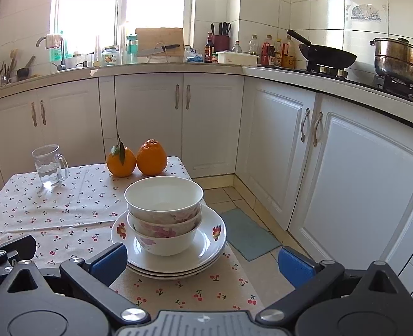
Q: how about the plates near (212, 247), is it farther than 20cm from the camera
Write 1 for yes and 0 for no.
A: 1
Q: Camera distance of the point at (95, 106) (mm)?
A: about 1176mm
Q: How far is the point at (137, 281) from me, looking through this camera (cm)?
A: about 30.9cm
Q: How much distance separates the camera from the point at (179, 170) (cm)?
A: about 65.5cm
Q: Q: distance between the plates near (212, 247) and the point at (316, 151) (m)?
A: about 0.721m
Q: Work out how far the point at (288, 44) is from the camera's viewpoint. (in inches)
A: about 59.7in
